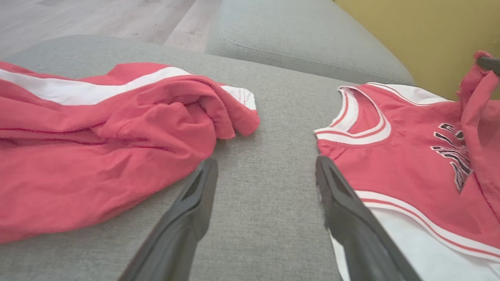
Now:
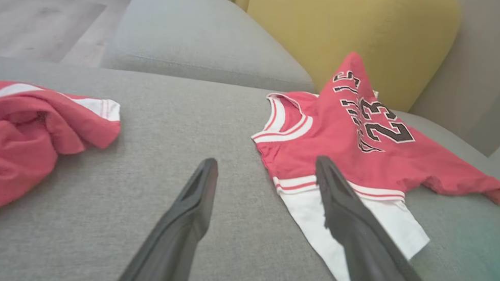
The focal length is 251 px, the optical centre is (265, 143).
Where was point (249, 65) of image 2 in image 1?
[348, 59]
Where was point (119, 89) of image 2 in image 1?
[242, 78]
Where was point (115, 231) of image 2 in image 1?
[267, 222]
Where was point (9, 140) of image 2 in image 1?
[183, 121]
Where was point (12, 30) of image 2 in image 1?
[121, 17]
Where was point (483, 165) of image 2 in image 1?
out of view
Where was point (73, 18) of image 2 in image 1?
[170, 8]
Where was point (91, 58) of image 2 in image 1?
[185, 45]
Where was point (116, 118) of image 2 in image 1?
[253, 107]
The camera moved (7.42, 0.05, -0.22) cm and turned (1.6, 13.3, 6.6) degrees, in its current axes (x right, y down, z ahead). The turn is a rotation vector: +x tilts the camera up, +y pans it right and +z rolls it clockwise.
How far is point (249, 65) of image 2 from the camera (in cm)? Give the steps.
Same point in image 1: (348, 59)
Lens distortion: small
With the camera's turn undone = (348, 59) rotated by (-1.6, -13.3, -6.6) degrees = (278, 65)
Disparity in x = 278 - 249 = 29 px
Pixels from centre = 278 - 265 = 13 px
Depth = (focal length * move right - pixels from centre * move ahead) / disparity = (251 * 7.42 - 13 * (-0.22)) / 29 = (1862.42 - (-2.86)) / 29 = 1865.28 / 29 = 64.3 cm
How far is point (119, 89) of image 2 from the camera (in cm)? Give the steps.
Same point in image 1: (242, 78)
Lens distortion: small
With the camera's turn undone = (242, 78) rotated by (-1.6, -13.3, -6.6) degrees = (174, 89)
Disparity in x = 174 - 119 = 55 px
Pixels from centre = 174 - 265 = -91 px
Depth = (focal length * move right - pixels from centre * move ahead) / disparity = (251 * 7.42 - (-91) * (-0.22)) / 55 = (1862.42 - 20.02) / 55 = 1842.4 / 55 = 33.5 cm
